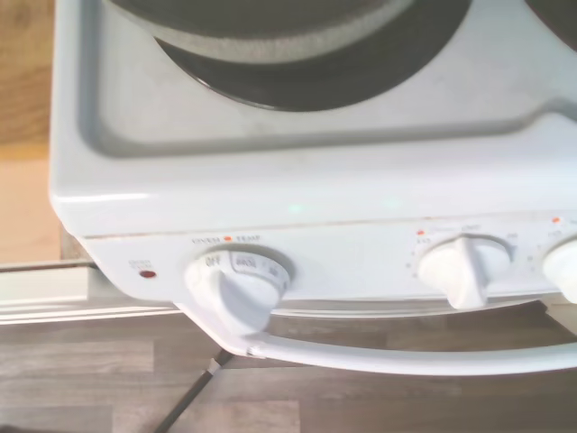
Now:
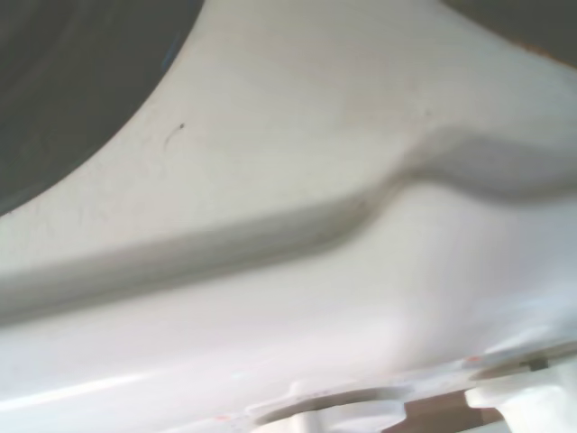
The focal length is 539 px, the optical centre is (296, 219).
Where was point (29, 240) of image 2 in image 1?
[367, 118]
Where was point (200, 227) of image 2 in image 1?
[445, 124]
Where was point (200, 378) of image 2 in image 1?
[440, 184]
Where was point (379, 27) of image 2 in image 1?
[537, 53]
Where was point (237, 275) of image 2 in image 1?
[466, 140]
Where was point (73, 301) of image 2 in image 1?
[390, 142]
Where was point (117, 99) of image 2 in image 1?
[417, 65]
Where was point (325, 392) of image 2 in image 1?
[478, 228]
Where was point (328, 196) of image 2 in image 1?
[506, 119]
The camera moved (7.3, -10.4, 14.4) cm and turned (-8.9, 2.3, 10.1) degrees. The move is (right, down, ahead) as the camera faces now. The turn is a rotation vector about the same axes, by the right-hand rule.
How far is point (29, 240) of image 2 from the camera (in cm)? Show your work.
Match in image 1: (367, 118)
Lens distortion: small
Corrected for the turn = (367, 118) rotated by (8.9, -2.3, -10.1) degrees = (321, 19)
Disparity in x = 321 - 29 = 292 px
Pixels from centre = 321 - 296 = 25 px
Depth = (focal length * move right - pixels from centre * move ahead) / disparity = (539 * 7.3 - 25 * 14.4) / 292 = (3934.7 - 360) / 292 = 3574.7 / 292 = 12.2 cm
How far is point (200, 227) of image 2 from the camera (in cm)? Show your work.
Match in image 1: (445, 124)
Lens distortion: small
Corrected for the turn = (445, 124) rotated by (8.9, -2.3, -10.1) degrees = (401, 12)
Disparity in y = 12 - 227 = -215 px
Pixels from centre = 12 - 219 = -207 px
Depth = (focal length * move down - pixels from centre * move ahead) / disparity = (539 * (-10.4) - (-207) * 14.4) / (-215) = (-5605.6 - (-2980.8)) / (-215) = -2624.8 / (-215) = 12.2 cm
